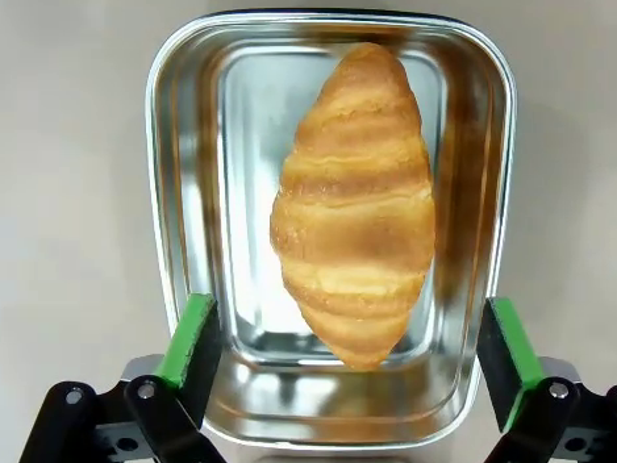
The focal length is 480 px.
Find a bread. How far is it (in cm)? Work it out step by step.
Location: (351, 229)
Edges: (274, 206), (433, 206)
Size in pixels = 433 - 274 = 159 px
True size: about 6.2 cm
Depth = focal length * true size / size in pixels = 480 * 6.2 / 159 = 18.7 cm
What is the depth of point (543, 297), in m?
0.239
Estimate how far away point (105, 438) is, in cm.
7.6
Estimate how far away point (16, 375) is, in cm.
25.0
